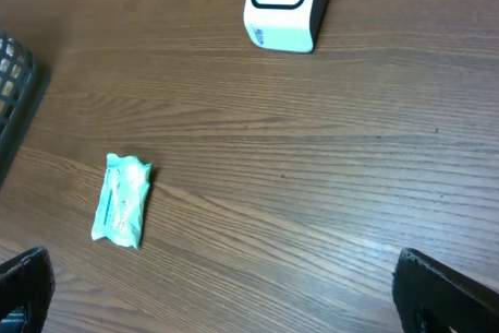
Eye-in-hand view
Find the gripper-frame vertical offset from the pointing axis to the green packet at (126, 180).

18.6 cm down

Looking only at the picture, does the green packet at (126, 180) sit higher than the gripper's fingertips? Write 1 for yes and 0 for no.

1

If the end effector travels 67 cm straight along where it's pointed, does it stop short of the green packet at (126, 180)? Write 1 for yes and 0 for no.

0

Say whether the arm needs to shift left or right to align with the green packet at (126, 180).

left

